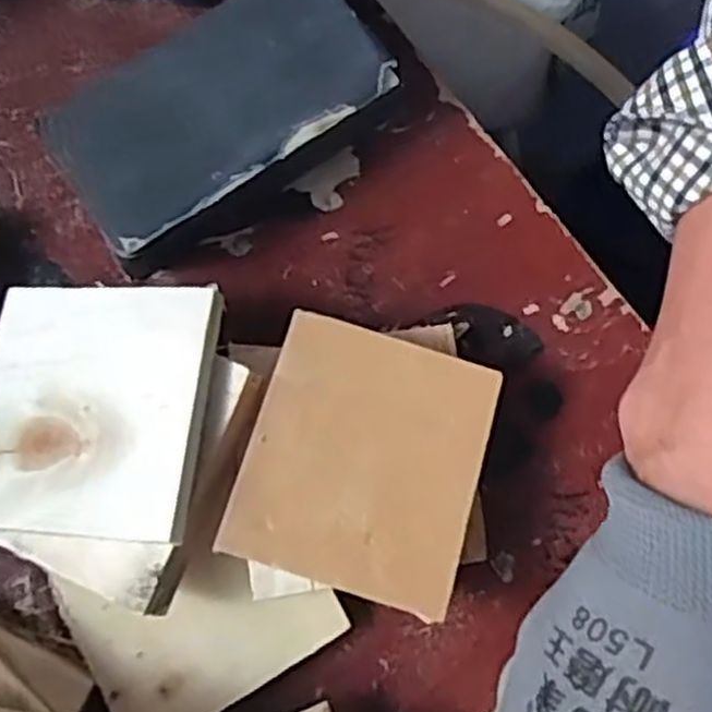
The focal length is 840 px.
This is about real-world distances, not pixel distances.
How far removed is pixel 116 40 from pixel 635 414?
27.6 centimetres

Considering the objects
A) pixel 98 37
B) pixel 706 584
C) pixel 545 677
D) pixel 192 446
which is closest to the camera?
pixel 706 584

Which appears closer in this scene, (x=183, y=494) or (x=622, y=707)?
(x=622, y=707)

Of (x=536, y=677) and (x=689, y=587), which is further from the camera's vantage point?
(x=536, y=677)

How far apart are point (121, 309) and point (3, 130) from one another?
0.388 ft

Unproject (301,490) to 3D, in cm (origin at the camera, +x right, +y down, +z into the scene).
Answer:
(-1.9, 4.6, 30.7)

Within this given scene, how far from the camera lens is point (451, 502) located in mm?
312

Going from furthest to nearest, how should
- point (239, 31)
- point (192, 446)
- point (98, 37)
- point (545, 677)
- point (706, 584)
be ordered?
point (98, 37) → point (239, 31) → point (192, 446) → point (545, 677) → point (706, 584)

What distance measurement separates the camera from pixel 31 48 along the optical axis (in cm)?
37.3

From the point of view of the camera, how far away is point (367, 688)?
1.098 ft

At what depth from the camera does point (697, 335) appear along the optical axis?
10.65 inches

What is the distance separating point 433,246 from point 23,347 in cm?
17.0

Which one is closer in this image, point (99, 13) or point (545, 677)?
point (545, 677)

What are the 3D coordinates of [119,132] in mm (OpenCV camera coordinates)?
(-95, -90, 327)

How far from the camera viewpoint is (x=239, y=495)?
30.6 centimetres

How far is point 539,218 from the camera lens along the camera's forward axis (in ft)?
1.18

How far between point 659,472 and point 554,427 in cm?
8.2

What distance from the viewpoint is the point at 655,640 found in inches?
9.79

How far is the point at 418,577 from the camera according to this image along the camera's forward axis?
0.30 m

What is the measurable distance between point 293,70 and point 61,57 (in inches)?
4.64

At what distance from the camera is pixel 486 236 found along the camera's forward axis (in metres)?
0.36

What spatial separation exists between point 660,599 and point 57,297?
0.24 metres

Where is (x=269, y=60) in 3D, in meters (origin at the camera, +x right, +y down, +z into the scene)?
(-0.036, -0.123, 0.335)
